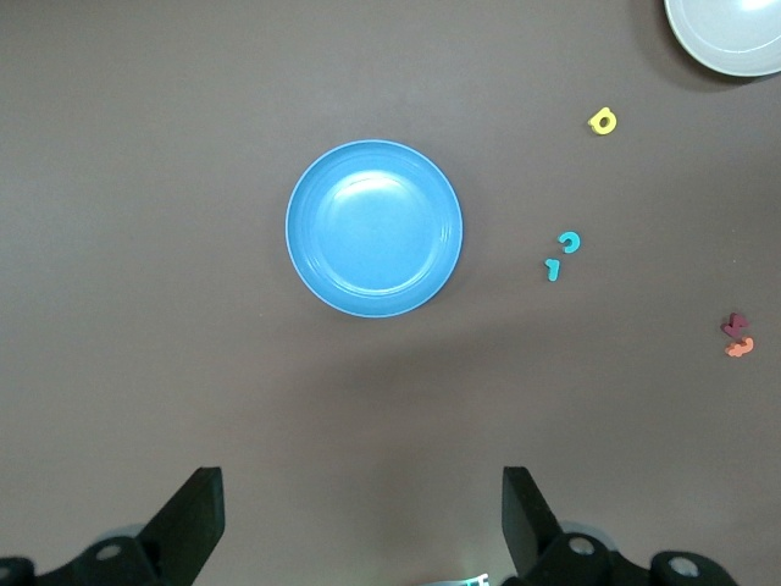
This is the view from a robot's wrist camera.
Q1. How big a vertical shift, in the end effector's frame, aims the gripper at the blue plate located at (375, 226)? (in centimetres) Positive means down.
A1. -11.1

Q2. Determine the axial distance between the fingertips and the blue plate located at (375, 226). (in centimetres)
A2. 39.2

